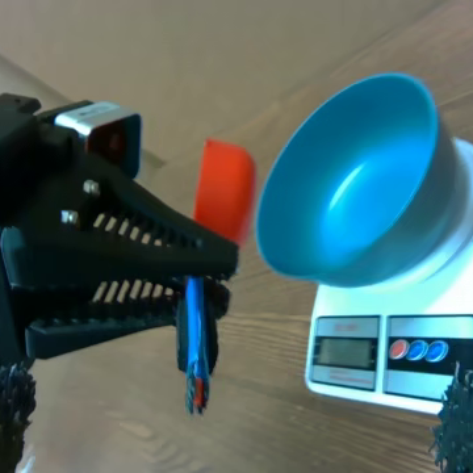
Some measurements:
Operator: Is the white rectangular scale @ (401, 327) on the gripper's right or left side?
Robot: Right.
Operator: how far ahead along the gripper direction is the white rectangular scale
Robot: 0.179 m.
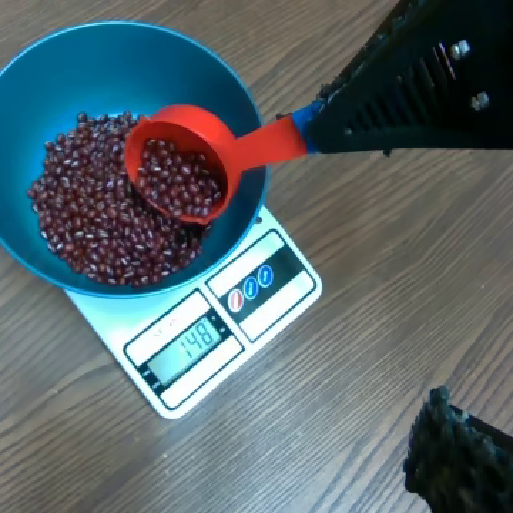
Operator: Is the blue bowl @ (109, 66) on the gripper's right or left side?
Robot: Left.
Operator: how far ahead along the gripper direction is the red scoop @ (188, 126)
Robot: 0.156 m.
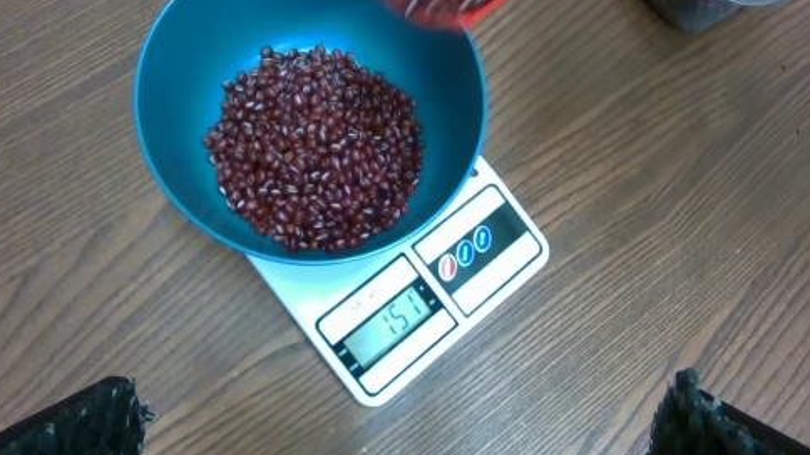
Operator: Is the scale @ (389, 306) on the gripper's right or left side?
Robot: Left.
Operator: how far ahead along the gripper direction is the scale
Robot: 0.196 m.
